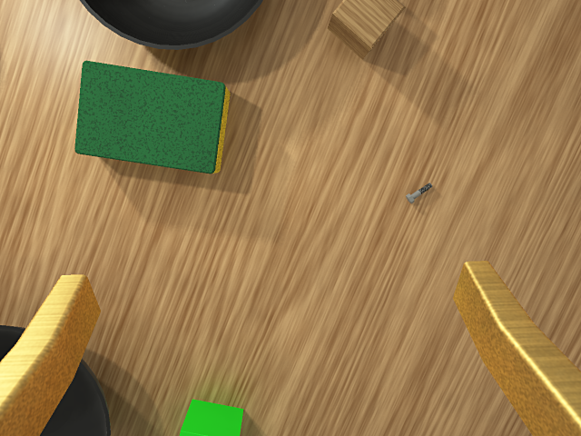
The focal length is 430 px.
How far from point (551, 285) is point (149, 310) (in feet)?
1.20

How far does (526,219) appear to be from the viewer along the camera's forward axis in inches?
15.23

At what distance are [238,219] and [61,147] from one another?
0.532 ft

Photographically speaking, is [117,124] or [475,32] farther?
[475,32]

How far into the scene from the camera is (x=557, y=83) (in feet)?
1.22

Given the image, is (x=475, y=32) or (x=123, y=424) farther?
(x=123, y=424)

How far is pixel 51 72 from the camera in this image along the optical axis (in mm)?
361

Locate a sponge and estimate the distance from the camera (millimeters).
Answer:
[151,117], 332 millimeters

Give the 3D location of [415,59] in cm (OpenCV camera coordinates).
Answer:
(10.6, -13.5, 36.7)

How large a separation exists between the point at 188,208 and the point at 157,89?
103 millimetres

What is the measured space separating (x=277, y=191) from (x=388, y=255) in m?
0.12

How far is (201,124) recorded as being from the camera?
0.33 meters

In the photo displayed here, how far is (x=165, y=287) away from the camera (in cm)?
38.6

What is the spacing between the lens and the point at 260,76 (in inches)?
14.40

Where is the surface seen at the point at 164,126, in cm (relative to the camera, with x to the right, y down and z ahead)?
(-9.7, -7.0, 33.3)

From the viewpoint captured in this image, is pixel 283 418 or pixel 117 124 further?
pixel 283 418

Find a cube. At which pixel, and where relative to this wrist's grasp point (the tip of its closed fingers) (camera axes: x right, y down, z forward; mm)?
[363,23], offset (58, -167, 200)

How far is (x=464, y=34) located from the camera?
0.36 m

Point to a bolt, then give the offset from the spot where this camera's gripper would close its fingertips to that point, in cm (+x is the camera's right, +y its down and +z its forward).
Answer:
[418, 193], offset (11.4, -4.2, 25.0)

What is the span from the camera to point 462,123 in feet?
1.23
